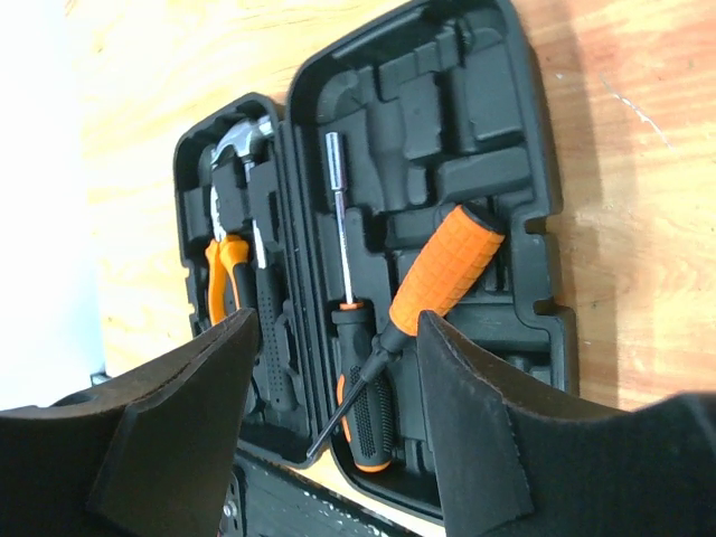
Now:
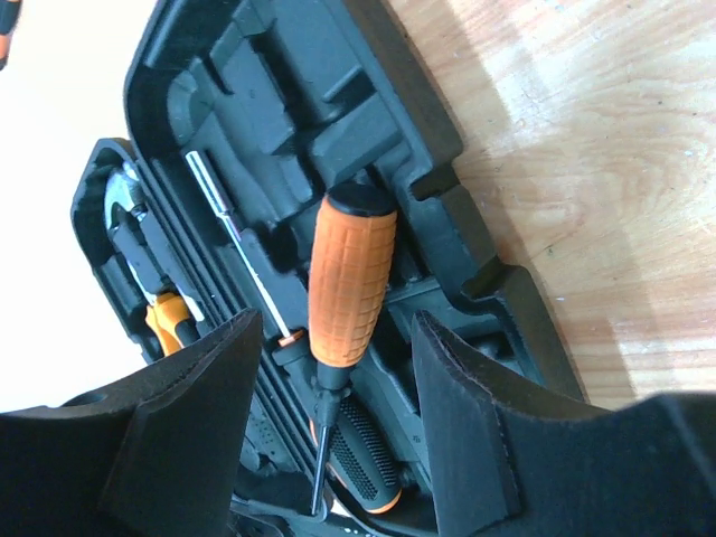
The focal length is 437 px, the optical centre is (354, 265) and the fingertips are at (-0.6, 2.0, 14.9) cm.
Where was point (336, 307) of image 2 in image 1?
[434, 286]
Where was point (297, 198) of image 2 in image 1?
[409, 199]
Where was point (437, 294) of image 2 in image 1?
[502, 308]
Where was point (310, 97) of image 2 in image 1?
[460, 132]
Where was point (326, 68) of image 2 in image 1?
[489, 118]
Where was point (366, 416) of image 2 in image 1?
[388, 389]
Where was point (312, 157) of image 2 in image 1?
[436, 174]
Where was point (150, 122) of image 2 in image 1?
[305, 96]
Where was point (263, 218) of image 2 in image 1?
[370, 204]
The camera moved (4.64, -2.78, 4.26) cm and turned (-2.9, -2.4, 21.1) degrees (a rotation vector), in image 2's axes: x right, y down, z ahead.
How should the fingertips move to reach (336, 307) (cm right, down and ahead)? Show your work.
Match in image 1: (434, 286)
Lens distortion: small
Corrected for the turn = (434, 286) rotated by (2.9, 2.4, -21.1) degrees = (451, 231)
Parallax in x = 451 - 336 = 115 px
Pixels from centre = 451 - 354 = 97 px
Depth = (focal length × move right - pixels from centre × move ahead) / parallax = (437 × 4.64 - 97 × 4.26) / 115 = (2027.68 - 413.22) / 115 = 1614.46 / 115 = 14.0 cm
Right of the camera = (x - centre x) × depth / focal length = (336 - 354) × 14.0 / 437 = -0.6 cm
Down from the camera = (y - centre y) × depth / focal length = (307 - 265) × 14.0 / 437 = 1.3 cm
From the fingertips = (right, down, depth) - fingertips = (-0.6, 1.3, 14.0) - (-0.6, 2.0, 14.9) = (0.0, -0.7, -0.9) cm
If I closed now, would that point be between the fingertips? yes
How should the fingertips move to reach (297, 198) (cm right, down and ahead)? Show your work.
Match in image 1: (409, 199)
Lens distortion: small
Corrected for the turn = (409, 199) rotated by (2.9, 2.4, -21.1) degrees = (396, 157)
Parallax in x = 396 - 297 = 99 px
Pixels from centre = 396 - 354 = 42 px
Depth = (focal length × move right - pixels from centre × move ahead) / parallax = (437 × 4.64 - 42 × 4.26) / 99 = (2027.68 - 178.92) / 99 = 1848.76 / 99 = 18.7 cm
Right of the camera = (x - centre x) × depth / focal length = (297 - 354) × 18.7 / 437 = -2.4 cm
Down from the camera = (y - centre y) × depth / focal length = (198 - 265) × 18.7 / 437 = -2.9 cm
From the fingertips = (right, down, depth) - fingertips = (-2.4, -2.9, 18.7) - (-0.6, 2.0, 14.9) = (-1.8, -4.9, 3.8) cm
If I closed now, would that point be between the fingertips? no
